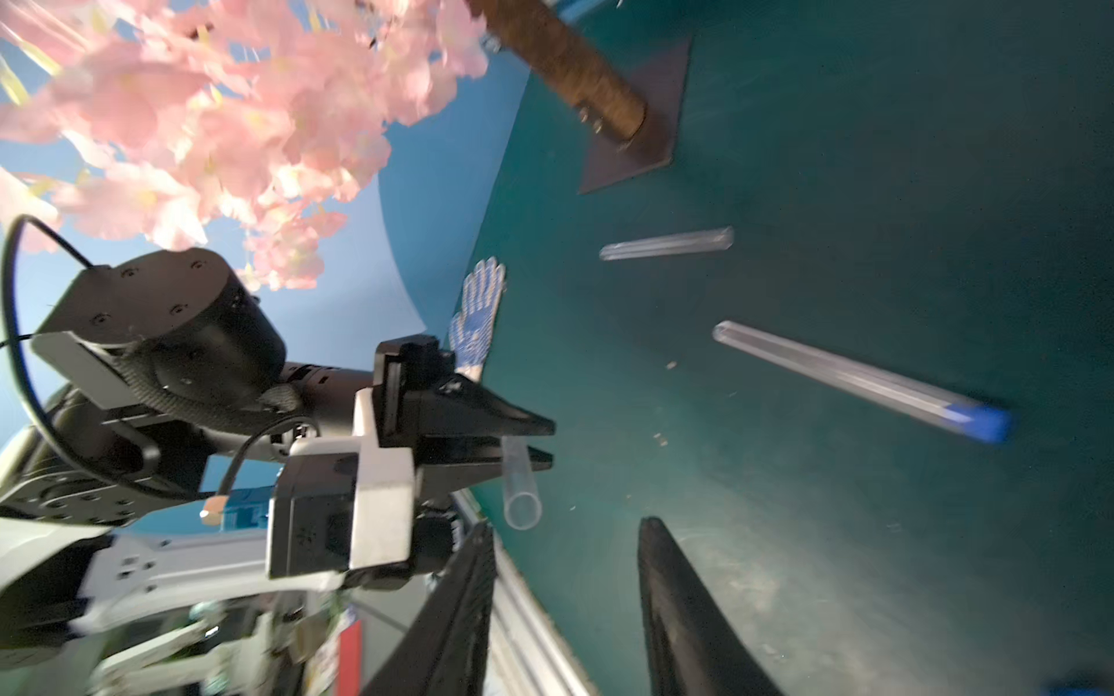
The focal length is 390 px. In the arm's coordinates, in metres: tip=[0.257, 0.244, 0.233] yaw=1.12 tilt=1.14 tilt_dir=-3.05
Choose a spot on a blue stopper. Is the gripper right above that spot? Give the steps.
Blue stopper: at (988, 426)
Going straight down, the gripper lands at: (841, 531)
Offset right in the image: about 0.075 m
Offset up in the image: about 0.045 m
Image right, in the arm's axes = (cos(yaw), sin(yaw)) = (cos(1.12), sin(1.12)) = (0.436, 0.900)
Image up, in the arm's axes = (-sin(yaw), cos(yaw)) = (-0.900, 0.436)
Move = offset right * image right + offset up * image up = 0.075 * (0.436, 0.900) + 0.045 * (-0.900, 0.436) = (-0.008, 0.087) m
New position = tip + move = (0.257, 0.244) + (-0.008, 0.087) = (0.249, 0.331) m
Length of the move = sqrt((-0.008)^2 + 0.087^2) = 0.087 m
Lined up (within 0.02 m)? 0.087 >= 0.02, so no
